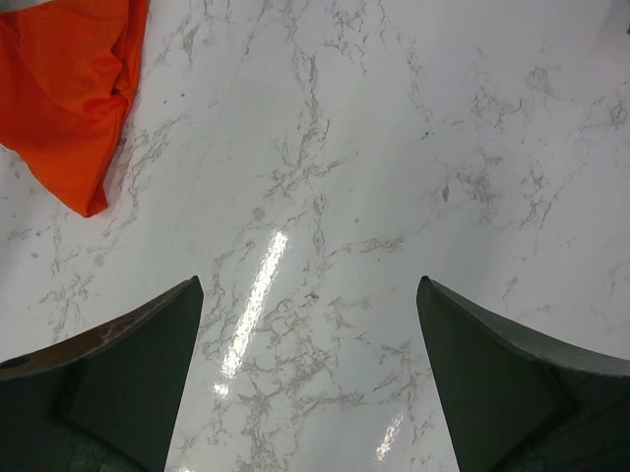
Q1. How far away from the viewer does the spot at pixel 17,182 sit? Answer in a sentence.
A1. Along the camera's viewing axis, the spot at pixel 17,182 is 46.4 centimeters out.

Q2. What's the camera-distance offset of the spot at pixel 223,138 beyond the spot at pixel 409,263? Answer in a sentence.
A2. Along the viewing axis, the spot at pixel 223,138 lies beyond the spot at pixel 409,263 by 5.8 centimeters.

Q3. Is it more than 49 centimeters from the camera to the spot at pixel 266,305?
A3. no

